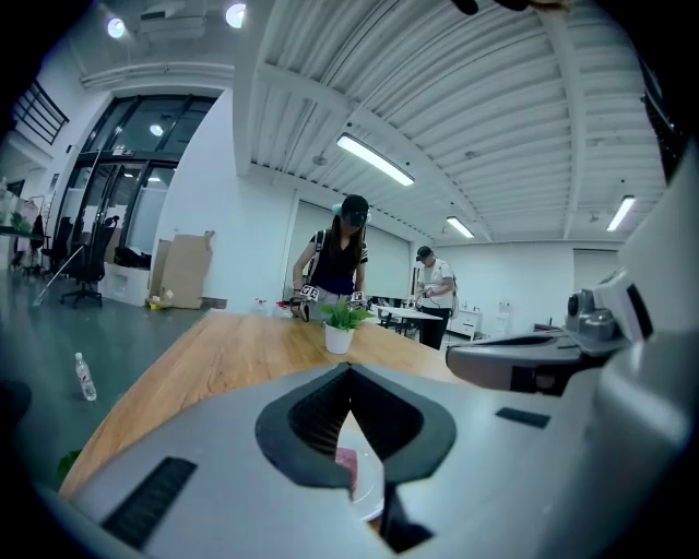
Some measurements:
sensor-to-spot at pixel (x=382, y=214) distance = 4.02 m
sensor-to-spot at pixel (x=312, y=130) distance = 1.73 m
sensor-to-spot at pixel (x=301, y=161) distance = 2.42 m
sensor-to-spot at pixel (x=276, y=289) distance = 2.92 m
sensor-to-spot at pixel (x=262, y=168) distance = 2.61 m
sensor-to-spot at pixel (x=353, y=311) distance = 0.60 m
